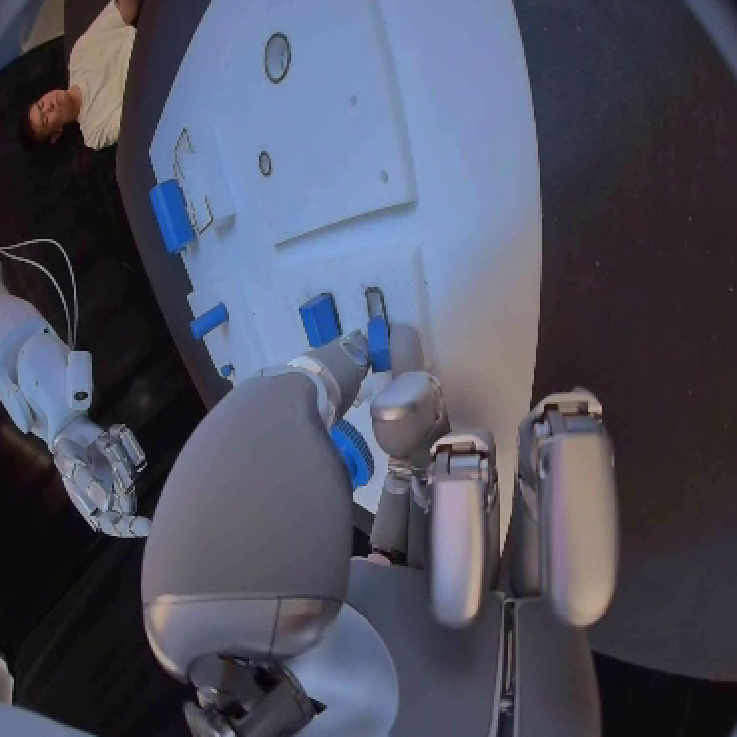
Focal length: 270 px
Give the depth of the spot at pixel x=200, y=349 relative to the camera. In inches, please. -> Approximately 17.0 inches
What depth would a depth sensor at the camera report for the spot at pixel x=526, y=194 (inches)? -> Approximately 3.4 inches
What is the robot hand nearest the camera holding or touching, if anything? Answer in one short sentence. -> It is holding a small blue block between its thumb and a finger.
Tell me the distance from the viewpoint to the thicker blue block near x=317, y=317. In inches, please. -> Approximately 6.1 inches
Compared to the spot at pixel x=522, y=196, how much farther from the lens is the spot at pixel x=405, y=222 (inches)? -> Approximately 1.3 inches
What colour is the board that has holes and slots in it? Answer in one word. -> White
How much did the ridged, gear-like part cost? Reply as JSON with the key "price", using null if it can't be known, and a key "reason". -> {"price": null, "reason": "The photo doesn't show what the part cost."}
